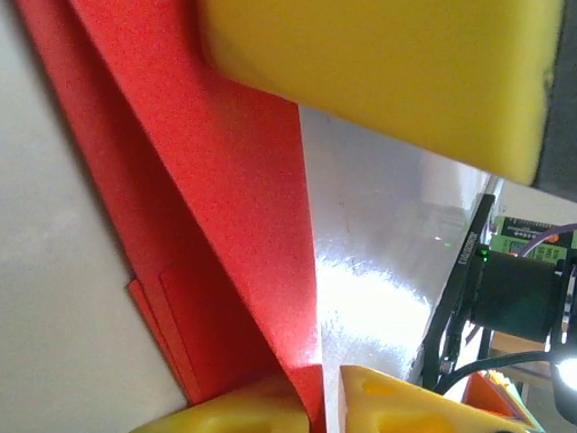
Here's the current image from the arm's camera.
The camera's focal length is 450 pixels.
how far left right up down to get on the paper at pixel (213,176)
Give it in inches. left by 1in, then up by 2in
